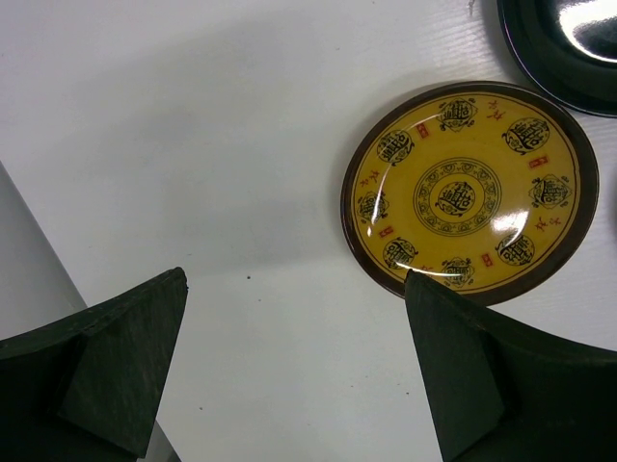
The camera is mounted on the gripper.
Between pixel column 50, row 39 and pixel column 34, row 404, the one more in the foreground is pixel column 34, row 404.
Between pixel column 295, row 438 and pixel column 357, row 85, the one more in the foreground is pixel column 357, row 85.
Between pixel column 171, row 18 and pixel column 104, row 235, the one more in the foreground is pixel column 171, row 18.
